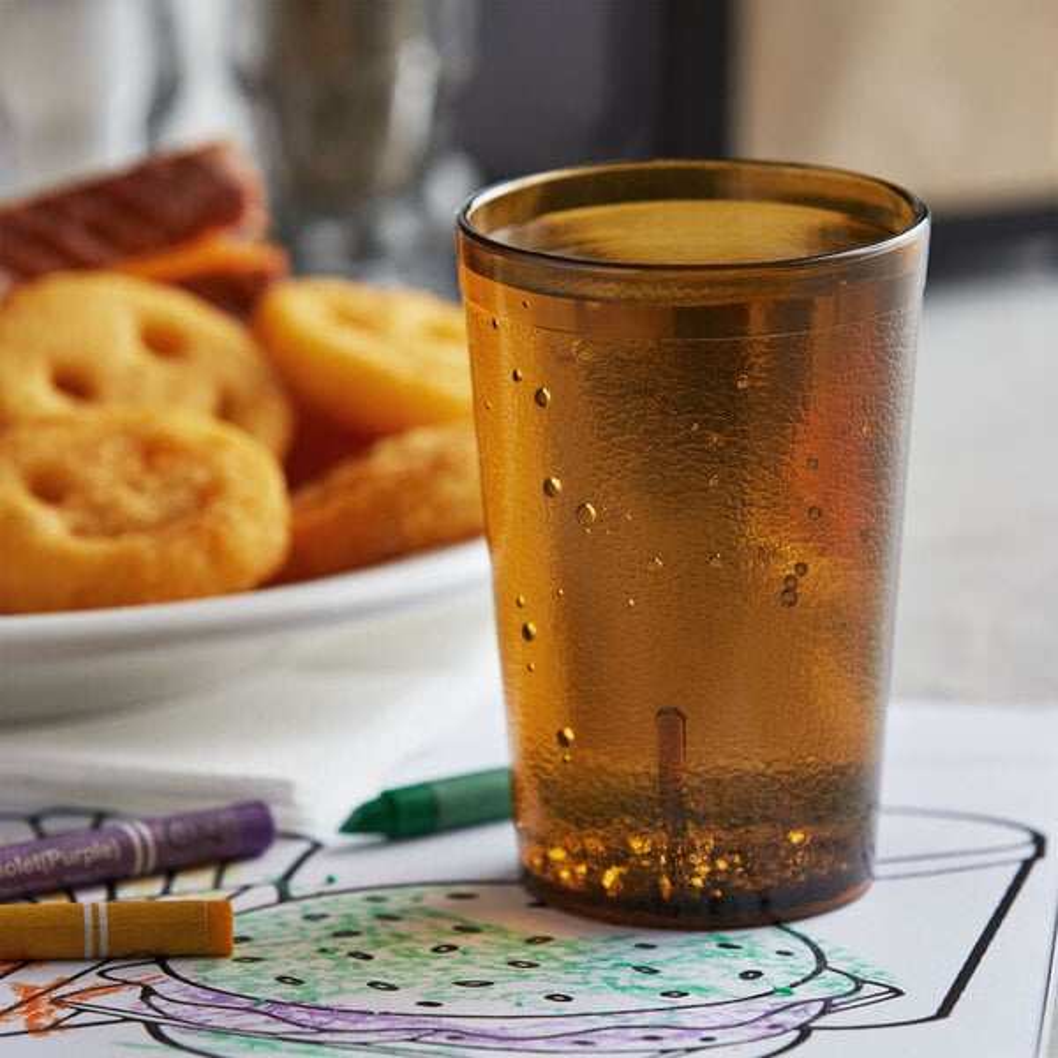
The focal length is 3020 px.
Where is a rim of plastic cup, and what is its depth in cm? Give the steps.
Location: (706, 265)
Edges: (455, 223), (928, 216)
Span in pixels = √((928 - 455)² + (223 - 216)²) = 473 px
Actual span ≈ 6.7 cm
Distance = focal length × actual span / span in pixels = 3020 × 6.7 / 473 = 42.8 cm
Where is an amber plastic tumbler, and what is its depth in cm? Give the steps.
Location: (695, 522)
Edges: (690, 163), (695, 924)
Span in pixels = √((695 - 690)² + (924 - 163)²) = 761 px
Actual span ≈ 10.7 cm
Distance = focal length × actual span / span in pixels = 3020 × 10.7 / 761 = 42.5 cm
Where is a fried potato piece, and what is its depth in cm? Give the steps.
Location: (367, 353)
Edges: (254, 314), (469, 387)
Span in pixels = √((469 - 254)² + (387 - 314)²) = 227 px
Actual span ≈ 4.4 cm
Distance = focal length × actual span / span in pixels = 3020 × 4.4 / 227 = 58.5 cm
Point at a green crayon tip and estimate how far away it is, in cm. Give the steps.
Location: (434, 806)
Edges: (339, 827), (510, 790)
Span in pixels = √((510 - 339)² + (827 - 790)²) = 175 px
Actual span ≈ 2.8 cm
Distance = focal length × actual span / span in pixels = 3020 × 2.8 / 175 = 48.3 cm
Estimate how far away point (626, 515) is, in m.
0.419
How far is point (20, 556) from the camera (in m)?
0.506
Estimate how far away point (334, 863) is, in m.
0.471
